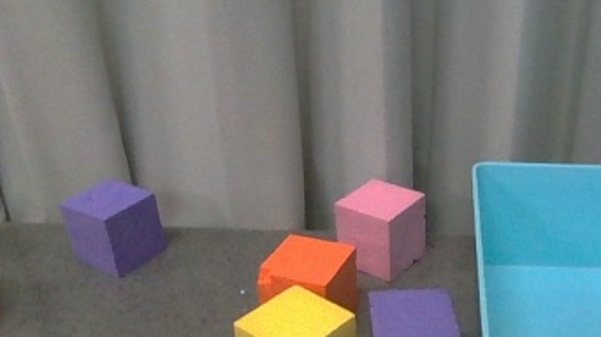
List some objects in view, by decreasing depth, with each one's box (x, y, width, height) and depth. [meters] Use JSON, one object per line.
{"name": "purple cube", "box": [62, 181, 105, 96], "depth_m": 0.609}
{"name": "pink cube", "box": [334, 179, 91, 102], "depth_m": 0.602}
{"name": "orange cube", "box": [257, 233, 101, 79], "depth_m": 0.528}

